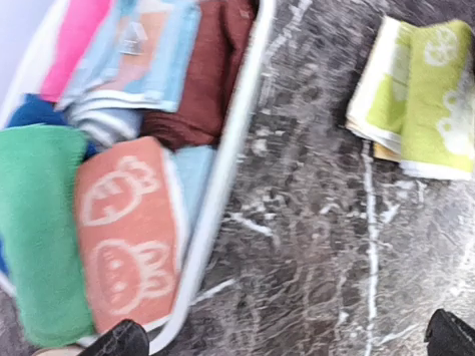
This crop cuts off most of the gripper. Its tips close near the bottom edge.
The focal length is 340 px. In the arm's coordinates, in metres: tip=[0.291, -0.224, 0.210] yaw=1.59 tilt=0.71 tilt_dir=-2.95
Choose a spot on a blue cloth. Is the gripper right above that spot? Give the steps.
Blue cloth: at (35, 110)
Going straight down, the gripper lands at: (321, 283)
Error right in the image ≈ -0.222 m
Error up in the image ≈ 0.133 m
Image right, in the arm's axes = (cos(yaw), sin(yaw)) = (cos(1.59), sin(1.59)) = (-0.019, 1.000)
Image up, in the arm's axes = (-sin(yaw), cos(yaw)) = (-1.000, -0.019)
Move = error right * image right + error up * image up = -0.222 * (-0.019, 1.000) + 0.133 * (-1.000, -0.019) = (-0.129, -0.225) m
New position = tip + move = (0.291, -0.224) + (-0.129, -0.225) = (0.162, -0.449) m
Distance to move = sqrt((-0.129)^2 + (-0.225)^2) = 0.259 m
Lined up (within 0.02 m)? 0.259 >= 0.02, so no
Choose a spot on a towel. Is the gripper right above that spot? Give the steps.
Towel: at (29, 161)
Going straight down, the gripper lands at: (321, 283)
Error right in the image ≈ -0.182 m
Error up in the image ≈ 0.080 m
Image right, in the arm's axes = (cos(yaw), sin(yaw)) = (cos(1.59), sin(1.59)) = (-0.019, 1.000)
Image up, in the arm's axes = (-sin(yaw), cos(yaw)) = (-1.000, -0.019)
Move = error right * image right + error up * image up = -0.182 * (-0.019, 1.000) + 0.080 * (-1.000, -0.019) = (-0.077, -0.184) m
New position = tip + move = (0.291, -0.224) + (-0.077, -0.184) = (0.214, -0.408) m
Distance to move = sqrt((-0.077)^2 + (-0.184)^2) = 0.199 m
Lined up (within 0.02 m)? 0.199 >= 0.02, so no
